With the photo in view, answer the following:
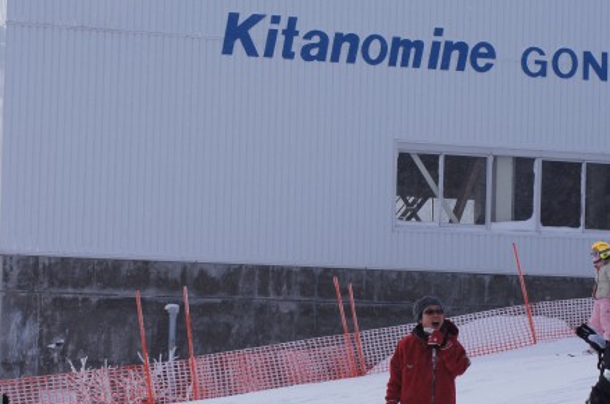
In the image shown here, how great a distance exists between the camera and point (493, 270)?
25.3 metres

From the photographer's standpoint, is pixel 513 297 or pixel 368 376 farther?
pixel 513 297

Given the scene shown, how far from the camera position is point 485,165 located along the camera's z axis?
25.5 m

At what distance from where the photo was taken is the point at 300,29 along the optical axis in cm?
2456

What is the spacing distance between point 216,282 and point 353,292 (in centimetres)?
215

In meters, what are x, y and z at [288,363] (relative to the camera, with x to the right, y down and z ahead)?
(-0.24, 2.32, 23.13)

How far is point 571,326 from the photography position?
23364 millimetres

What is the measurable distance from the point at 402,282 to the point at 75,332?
16.6ft

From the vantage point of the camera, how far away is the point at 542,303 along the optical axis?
25.1 metres

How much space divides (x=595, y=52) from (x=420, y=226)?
4.10 m

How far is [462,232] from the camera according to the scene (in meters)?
25.2

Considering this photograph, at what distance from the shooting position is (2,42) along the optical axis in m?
23.3

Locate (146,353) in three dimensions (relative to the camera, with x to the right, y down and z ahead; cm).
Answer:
(-225, 215, 2286)

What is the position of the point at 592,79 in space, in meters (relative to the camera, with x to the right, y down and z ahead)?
(4.64, -1.97, 25.86)

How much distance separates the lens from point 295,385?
21.8m

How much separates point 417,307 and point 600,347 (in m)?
2.19

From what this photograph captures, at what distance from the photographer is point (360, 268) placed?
24660mm

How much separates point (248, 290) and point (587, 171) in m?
6.03

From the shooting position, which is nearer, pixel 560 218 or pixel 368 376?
pixel 368 376

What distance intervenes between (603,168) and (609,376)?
17428mm
